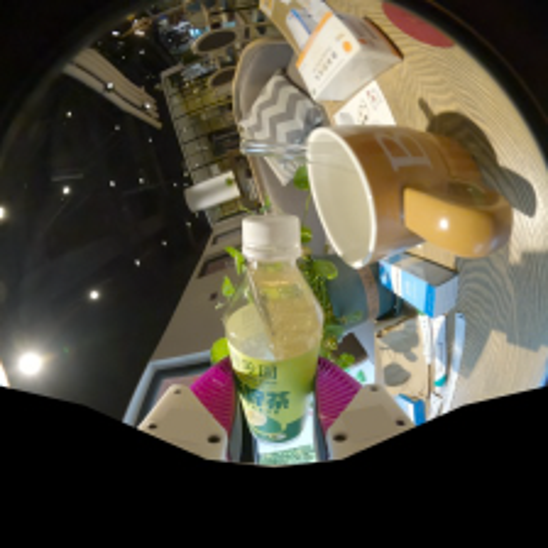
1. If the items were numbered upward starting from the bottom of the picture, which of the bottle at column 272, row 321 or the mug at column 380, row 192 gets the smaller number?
the bottle
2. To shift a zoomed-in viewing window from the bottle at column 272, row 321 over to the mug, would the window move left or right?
right
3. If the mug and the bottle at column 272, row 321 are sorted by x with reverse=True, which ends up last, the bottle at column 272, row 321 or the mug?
the bottle
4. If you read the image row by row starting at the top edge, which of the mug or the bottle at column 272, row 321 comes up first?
the mug
